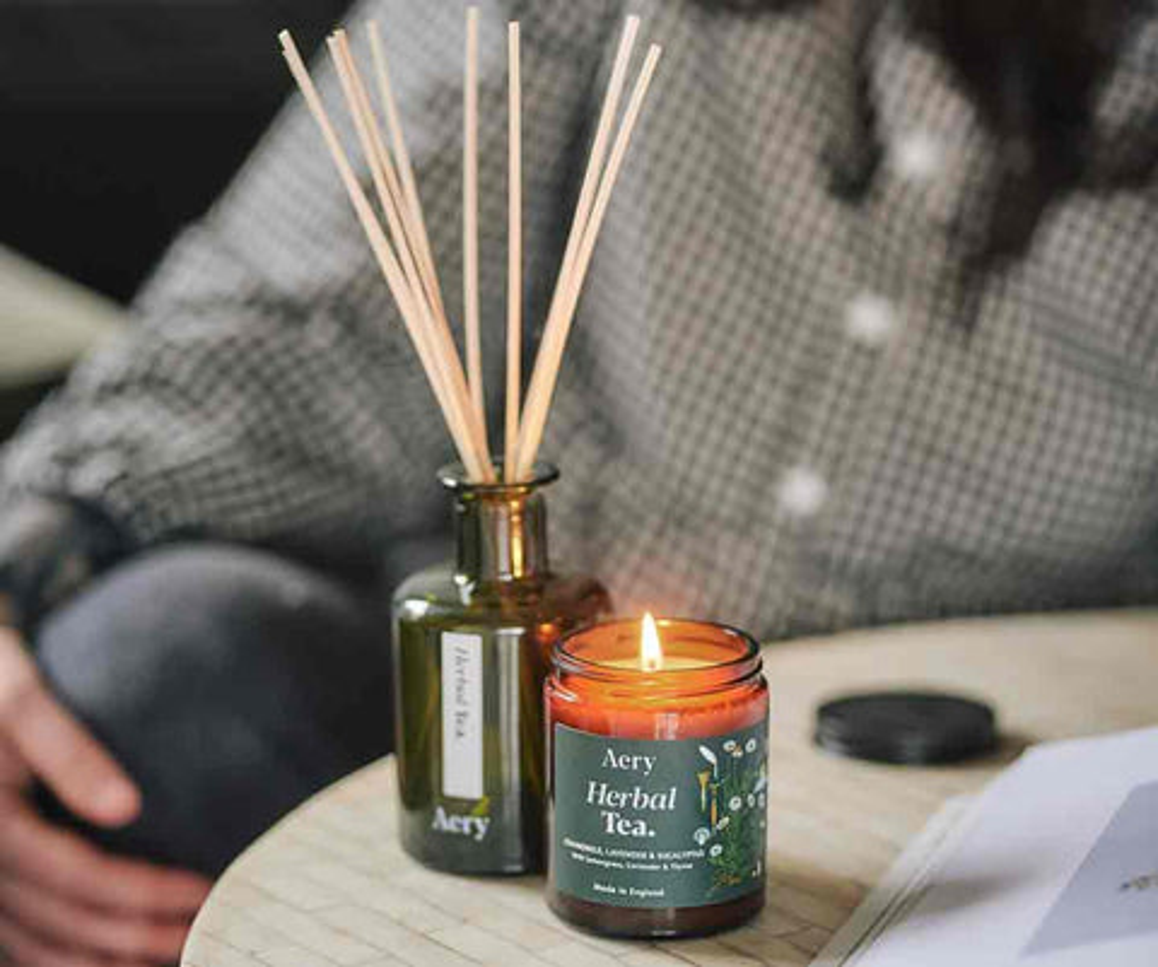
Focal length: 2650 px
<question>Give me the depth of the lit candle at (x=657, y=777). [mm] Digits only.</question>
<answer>839</answer>
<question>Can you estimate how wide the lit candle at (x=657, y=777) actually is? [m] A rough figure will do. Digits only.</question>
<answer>0.07</answer>
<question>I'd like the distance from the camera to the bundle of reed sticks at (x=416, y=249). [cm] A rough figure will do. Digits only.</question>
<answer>88</answer>
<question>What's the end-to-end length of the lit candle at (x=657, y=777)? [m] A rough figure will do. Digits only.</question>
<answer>0.10</answer>
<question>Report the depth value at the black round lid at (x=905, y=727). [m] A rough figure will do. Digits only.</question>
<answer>1.02</answer>
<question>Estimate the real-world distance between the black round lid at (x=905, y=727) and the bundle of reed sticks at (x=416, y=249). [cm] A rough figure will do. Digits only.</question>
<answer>28</answer>
